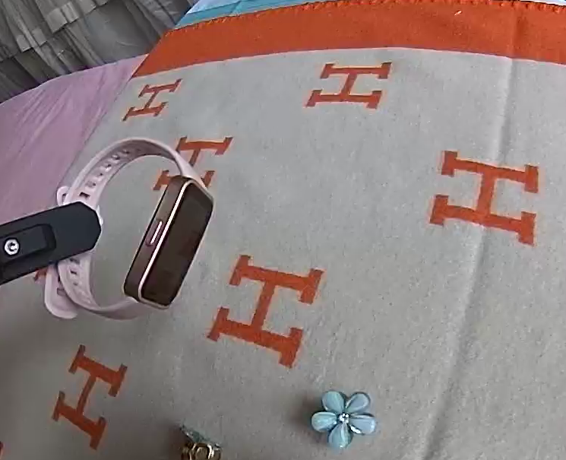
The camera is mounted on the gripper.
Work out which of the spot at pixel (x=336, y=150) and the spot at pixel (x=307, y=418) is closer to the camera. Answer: the spot at pixel (x=307, y=418)
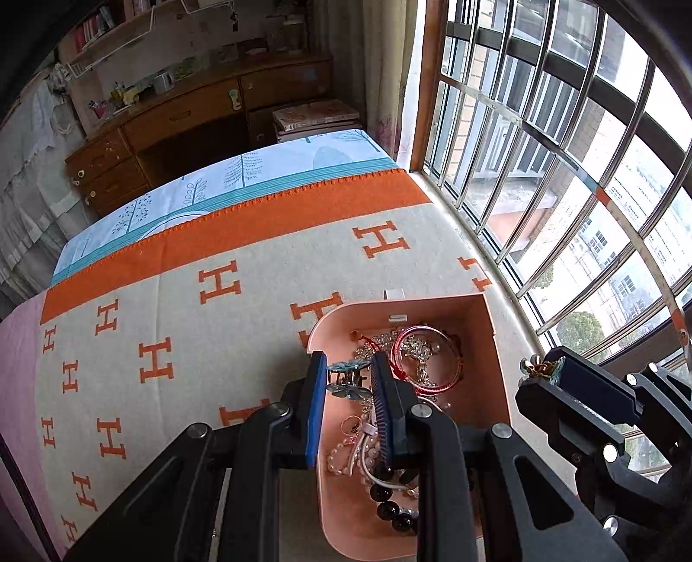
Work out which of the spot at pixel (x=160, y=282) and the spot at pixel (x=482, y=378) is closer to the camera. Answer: the spot at pixel (x=482, y=378)
